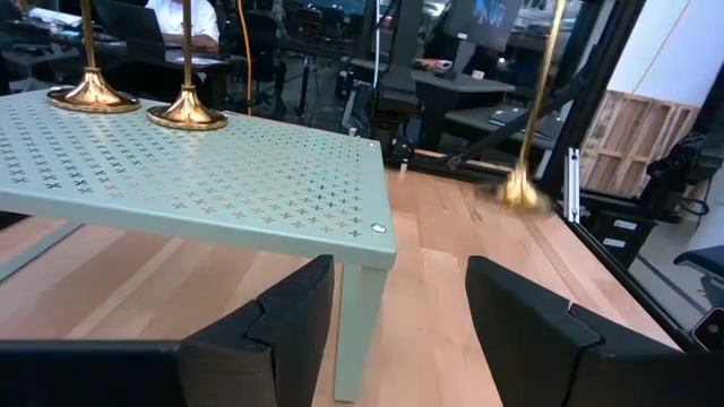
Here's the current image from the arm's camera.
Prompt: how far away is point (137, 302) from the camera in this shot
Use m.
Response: 0.309 m.

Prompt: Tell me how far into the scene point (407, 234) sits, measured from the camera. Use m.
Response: 0.511 m.

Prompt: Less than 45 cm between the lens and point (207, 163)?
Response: Yes.

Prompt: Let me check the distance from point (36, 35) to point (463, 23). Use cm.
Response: 219.6 cm.

